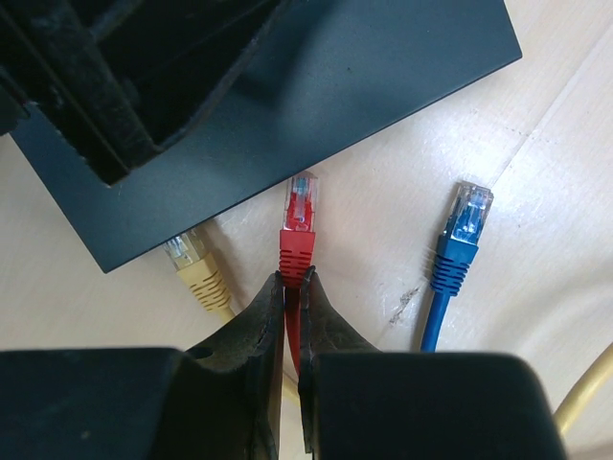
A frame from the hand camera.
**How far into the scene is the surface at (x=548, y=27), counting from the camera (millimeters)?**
133

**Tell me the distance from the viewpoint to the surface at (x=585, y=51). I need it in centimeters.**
13.5

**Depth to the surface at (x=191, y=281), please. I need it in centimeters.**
14.7

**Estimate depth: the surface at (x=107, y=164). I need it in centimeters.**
6.1

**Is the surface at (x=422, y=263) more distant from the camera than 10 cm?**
yes

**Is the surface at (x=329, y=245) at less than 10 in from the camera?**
yes

